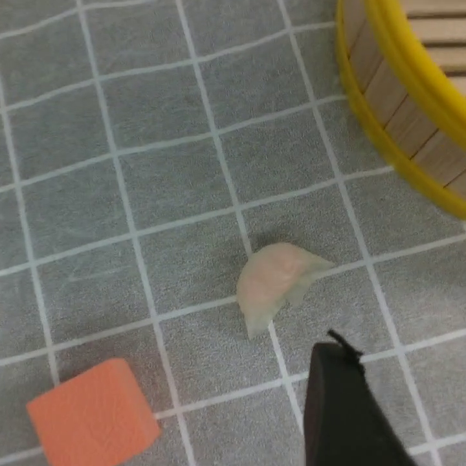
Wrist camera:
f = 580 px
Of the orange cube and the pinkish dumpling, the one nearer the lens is the orange cube.
